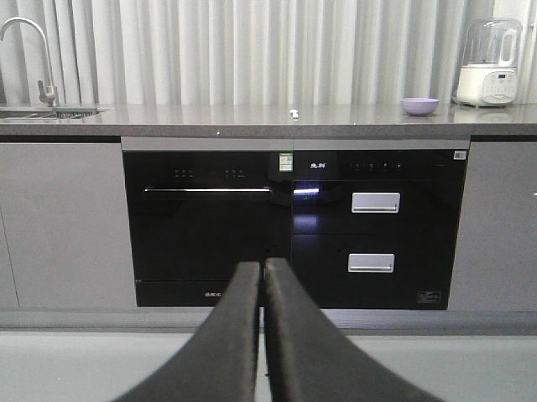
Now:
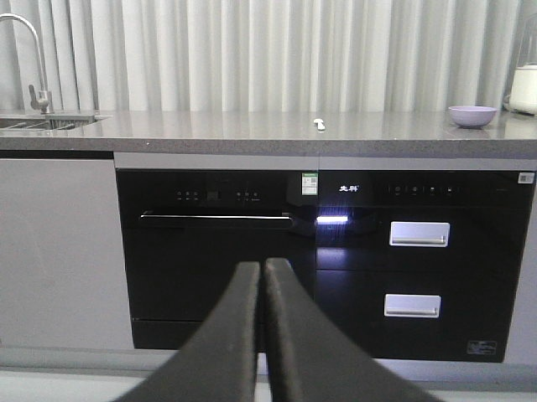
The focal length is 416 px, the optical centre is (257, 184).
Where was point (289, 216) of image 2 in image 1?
[269, 189]
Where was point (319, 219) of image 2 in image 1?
[295, 191]
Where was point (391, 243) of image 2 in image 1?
[353, 210]
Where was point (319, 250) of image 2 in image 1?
[295, 218]
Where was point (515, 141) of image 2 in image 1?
[450, 125]
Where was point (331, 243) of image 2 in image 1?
[304, 211]
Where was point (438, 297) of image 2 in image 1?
[392, 255]
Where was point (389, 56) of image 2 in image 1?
[355, 56]
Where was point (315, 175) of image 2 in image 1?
[290, 154]
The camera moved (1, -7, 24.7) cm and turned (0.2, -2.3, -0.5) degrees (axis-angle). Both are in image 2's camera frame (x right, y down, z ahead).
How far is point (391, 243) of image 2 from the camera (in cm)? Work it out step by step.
In image 1: (353, 210)
Lens distortion: small
Without the rotation = (353, 210) rotated by (-0.2, 2.3, 0.5) degrees = (371, 213)
Disparity in y = 213 - 243 = -30 px
Pixels from centre = 213 - 184 = 29 px
Depth = (focal length · move down - pixels from centre · move ahead) / disparity = (416 · (-7) - 29 · 24.7) / (-30) = (-2912 - 716.3) / (-30) = -3628.3 / (-30) = 120.9 cm
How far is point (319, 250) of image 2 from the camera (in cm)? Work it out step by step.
In image 1: (295, 218)
Lens distortion: small
Without the rotation = (295, 218) rotated by (-0.2, 2.3, 0.5) degrees = (312, 220)
Disparity in y = 220 - 250 = -30 px
Pixels from centre = 220 - 184 = 36 px
Depth = (focal length · move down - pixels from centre · move ahead) / disparity = (416 · (-7) - 36 · 24.7) / (-30) = (-2912 - 889.2) / (-30) = -3801.2 / (-30) = 126.7 cm
